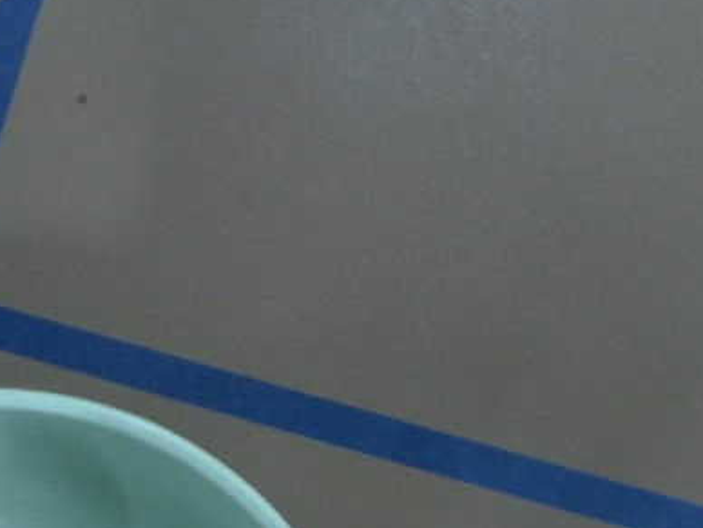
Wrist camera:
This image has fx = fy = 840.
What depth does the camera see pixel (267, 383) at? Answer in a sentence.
It's 19.6cm away.
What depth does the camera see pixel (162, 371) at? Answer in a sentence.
It's 19.4cm away.
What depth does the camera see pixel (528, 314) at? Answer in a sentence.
It's 20.3cm away.
